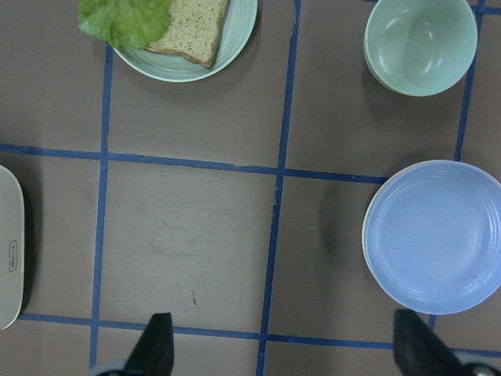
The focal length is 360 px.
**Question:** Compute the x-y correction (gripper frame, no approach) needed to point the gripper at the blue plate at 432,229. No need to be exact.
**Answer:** 24 centimetres right; 4 centimetres down

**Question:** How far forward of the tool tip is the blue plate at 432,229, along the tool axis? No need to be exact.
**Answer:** ~34 centimetres

